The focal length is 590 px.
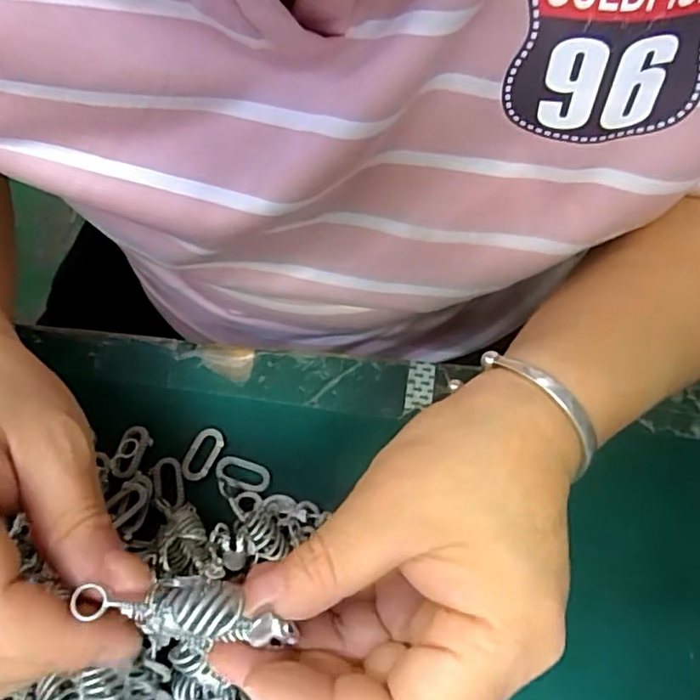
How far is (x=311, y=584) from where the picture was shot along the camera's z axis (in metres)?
0.16

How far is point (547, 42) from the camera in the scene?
0.552 ft

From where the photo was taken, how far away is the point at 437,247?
24.0 cm

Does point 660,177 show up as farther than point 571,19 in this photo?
Yes

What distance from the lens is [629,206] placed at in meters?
0.21

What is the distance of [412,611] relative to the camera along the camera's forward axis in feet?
0.55

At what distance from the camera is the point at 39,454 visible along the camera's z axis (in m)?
0.17

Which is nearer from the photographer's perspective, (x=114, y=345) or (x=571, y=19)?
(x=571, y=19)

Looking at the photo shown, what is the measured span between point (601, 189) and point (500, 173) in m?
0.04

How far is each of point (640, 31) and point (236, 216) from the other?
138 mm

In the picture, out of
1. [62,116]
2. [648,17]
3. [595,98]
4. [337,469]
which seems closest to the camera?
[648,17]

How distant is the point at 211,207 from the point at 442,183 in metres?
0.09

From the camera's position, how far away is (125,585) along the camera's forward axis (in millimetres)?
163

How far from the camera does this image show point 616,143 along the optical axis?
7.67 inches

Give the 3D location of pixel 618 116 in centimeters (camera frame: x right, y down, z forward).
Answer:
(8.4, -7.3, 18.5)

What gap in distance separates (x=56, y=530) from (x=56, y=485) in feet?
0.04

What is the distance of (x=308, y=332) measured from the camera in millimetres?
357

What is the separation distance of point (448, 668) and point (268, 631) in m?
0.05

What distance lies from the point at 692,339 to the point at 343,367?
14.7cm

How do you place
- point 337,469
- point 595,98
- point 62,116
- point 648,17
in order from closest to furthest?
point 648,17, point 595,98, point 62,116, point 337,469

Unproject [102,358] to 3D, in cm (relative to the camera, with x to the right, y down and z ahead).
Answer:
(-12.2, 0.4, 29.2)

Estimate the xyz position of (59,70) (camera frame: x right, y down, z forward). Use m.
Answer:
(-0.090, -0.087, 0.185)

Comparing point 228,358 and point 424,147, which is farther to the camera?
point 228,358
